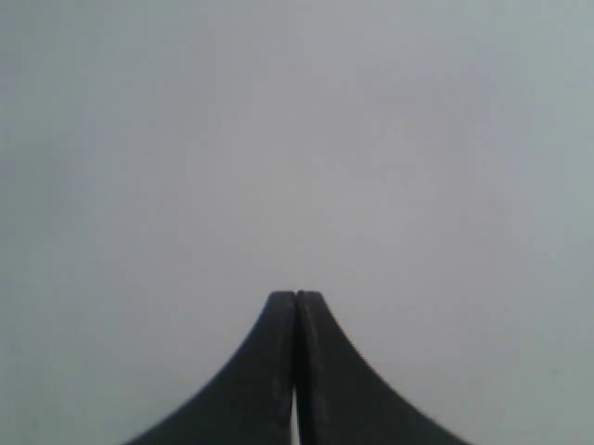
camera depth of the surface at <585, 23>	19.1 inches
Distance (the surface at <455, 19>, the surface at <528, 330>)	13.5 inches
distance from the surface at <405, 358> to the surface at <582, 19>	16.0 inches
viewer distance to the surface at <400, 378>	19.8 inches
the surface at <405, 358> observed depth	19.7 inches
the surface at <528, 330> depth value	19.5 inches
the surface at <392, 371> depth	19.8 inches
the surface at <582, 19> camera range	19.1 inches
